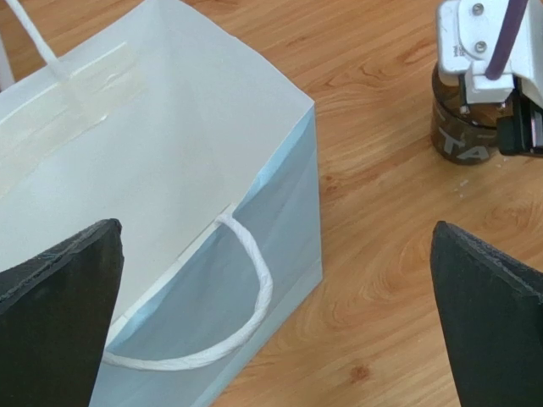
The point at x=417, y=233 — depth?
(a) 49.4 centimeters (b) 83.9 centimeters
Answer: a
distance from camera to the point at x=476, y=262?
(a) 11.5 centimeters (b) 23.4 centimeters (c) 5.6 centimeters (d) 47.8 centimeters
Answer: a
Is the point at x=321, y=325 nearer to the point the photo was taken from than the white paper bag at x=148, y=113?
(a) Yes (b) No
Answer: b
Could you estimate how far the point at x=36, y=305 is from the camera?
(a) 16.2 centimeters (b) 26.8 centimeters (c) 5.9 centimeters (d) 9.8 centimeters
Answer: d
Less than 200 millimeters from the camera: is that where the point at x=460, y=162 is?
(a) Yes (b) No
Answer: b
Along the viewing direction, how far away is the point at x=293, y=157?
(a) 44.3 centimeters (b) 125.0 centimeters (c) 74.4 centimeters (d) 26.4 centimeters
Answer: d
